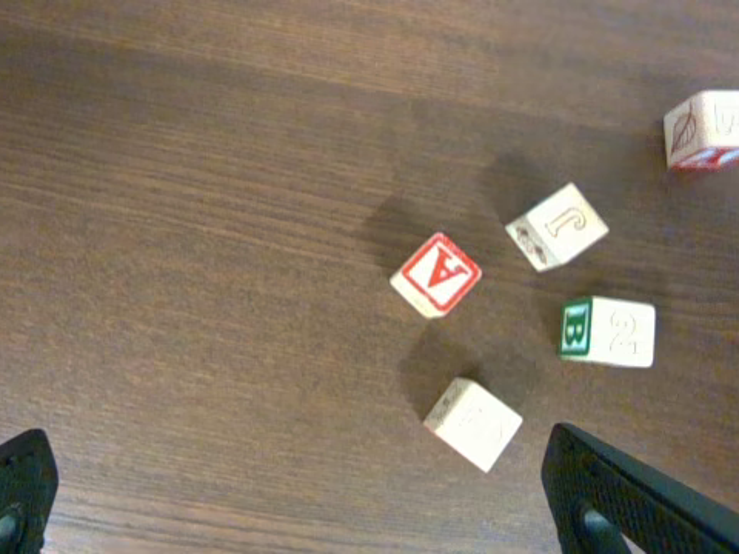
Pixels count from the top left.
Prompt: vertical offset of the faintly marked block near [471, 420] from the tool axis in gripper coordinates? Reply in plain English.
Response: The TCP, moving up or down in gripper coordinates to center on the faintly marked block near [471, 420], needs to go 3.5 inches down.

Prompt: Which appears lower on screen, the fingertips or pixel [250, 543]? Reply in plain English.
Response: In the frame, pixel [250, 543] appears lower than the fingertips.

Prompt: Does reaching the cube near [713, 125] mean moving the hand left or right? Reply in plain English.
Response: To line up with the cube near [713, 125], the gripper must shift right.

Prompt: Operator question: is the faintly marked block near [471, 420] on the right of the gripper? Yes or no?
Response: yes

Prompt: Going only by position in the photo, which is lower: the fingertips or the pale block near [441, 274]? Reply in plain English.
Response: In the photo, the fingertips appear lower than the pale block near [441, 274].

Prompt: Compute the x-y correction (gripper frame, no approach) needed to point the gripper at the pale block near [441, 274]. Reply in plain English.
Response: To line the gripper up with the pale block near [441, 274] in its own frame, it should move 2.7 inches right and 1.3 inches down.

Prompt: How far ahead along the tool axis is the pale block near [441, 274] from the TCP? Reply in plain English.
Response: The along-axis distance from the fingertips to the pale block near [441, 274] works out to 5.8 inches.

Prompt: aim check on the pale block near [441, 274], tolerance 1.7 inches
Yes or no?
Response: no

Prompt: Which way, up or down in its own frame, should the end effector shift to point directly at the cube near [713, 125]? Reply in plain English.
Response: For pointing at the cube near [713, 125], the required vertical shift in the end effector's frame is up.

